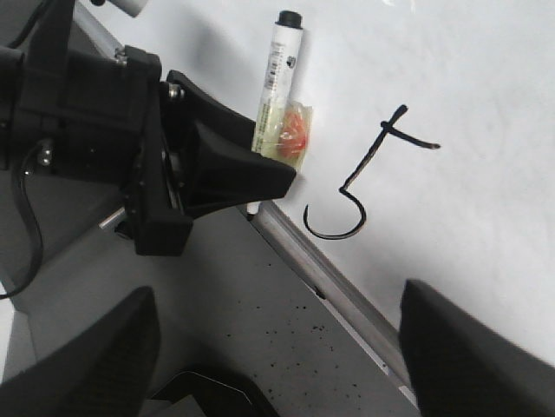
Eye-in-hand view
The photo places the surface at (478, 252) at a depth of 8.2 inches.
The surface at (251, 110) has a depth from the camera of 11.4 inches.
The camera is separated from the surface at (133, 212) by 8.0 inches.
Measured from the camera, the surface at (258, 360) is 36.0 inches away.
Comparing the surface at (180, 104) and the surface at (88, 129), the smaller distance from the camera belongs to the surface at (88, 129).
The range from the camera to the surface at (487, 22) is 7.3 inches.
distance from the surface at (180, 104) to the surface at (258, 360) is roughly 31.0 inches
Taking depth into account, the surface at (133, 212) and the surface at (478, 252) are 6.6 inches apart.
